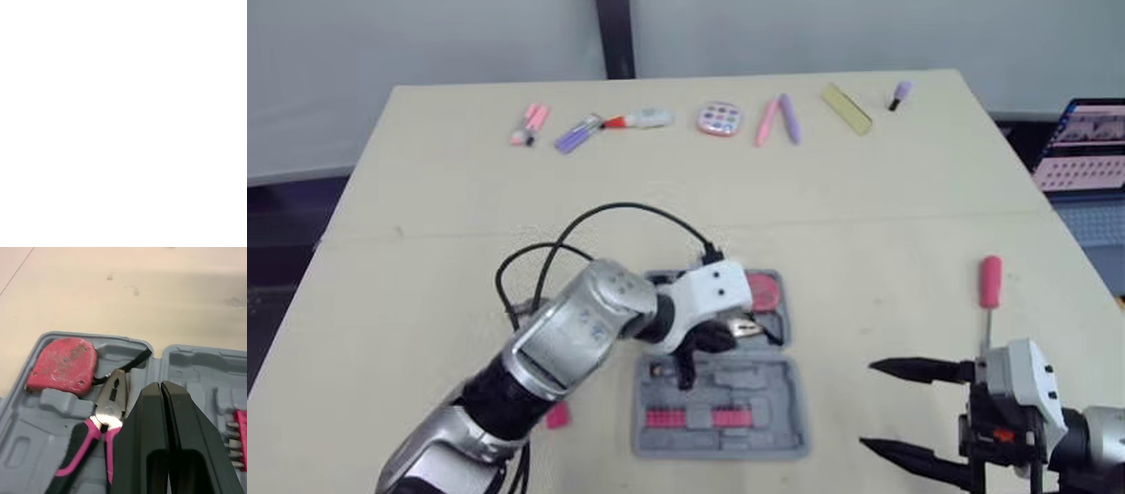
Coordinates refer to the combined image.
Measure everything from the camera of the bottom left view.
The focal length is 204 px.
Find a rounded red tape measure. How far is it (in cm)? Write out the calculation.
Location: (63, 364)
Endpoints: (37, 360), (95, 368)
Apparent size = √((95 - 37)² + (368 - 360)²) = 59 px
Real size ≈ 5.6 cm
Distance from the camera = focal length × real size / apparent size = 204 × 5.6 / 59 = 19.4 cm
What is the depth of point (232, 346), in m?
0.230
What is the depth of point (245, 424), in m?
0.164
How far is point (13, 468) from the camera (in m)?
0.152
